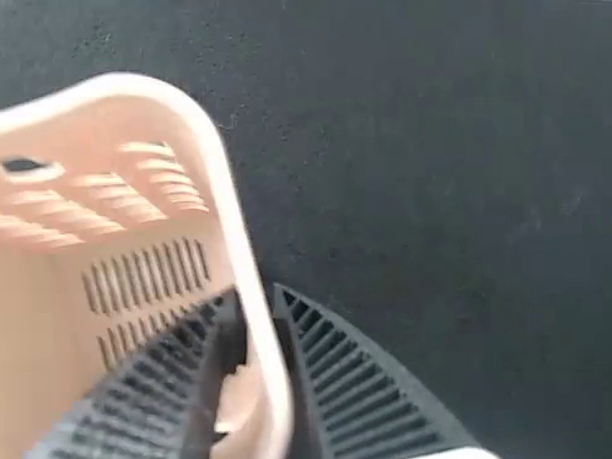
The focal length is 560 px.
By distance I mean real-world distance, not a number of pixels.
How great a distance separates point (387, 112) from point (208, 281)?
0.13 meters

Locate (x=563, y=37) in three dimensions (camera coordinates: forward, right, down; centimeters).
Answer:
(30.8, 14.1, -10.5)

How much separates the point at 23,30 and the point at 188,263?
206mm

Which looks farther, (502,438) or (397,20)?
(397,20)

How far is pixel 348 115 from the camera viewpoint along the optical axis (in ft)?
0.97

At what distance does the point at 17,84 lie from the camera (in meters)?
0.32

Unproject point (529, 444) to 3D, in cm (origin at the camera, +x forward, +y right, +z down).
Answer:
(22.4, 8.8, 8.6)

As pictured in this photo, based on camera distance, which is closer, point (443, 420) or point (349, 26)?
point (443, 420)

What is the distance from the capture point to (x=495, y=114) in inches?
11.37

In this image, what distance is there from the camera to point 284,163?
28.4 cm

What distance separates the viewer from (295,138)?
29.0cm

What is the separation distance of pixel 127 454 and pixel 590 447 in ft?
0.66

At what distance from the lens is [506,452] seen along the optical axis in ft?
0.73

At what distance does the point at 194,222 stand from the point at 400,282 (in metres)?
0.10

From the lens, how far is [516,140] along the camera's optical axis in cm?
28.1

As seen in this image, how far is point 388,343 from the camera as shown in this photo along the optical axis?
243mm

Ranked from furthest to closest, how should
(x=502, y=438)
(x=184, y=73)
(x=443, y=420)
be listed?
(x=184, y=73), (x=502, y=438), (x=443, y=420)
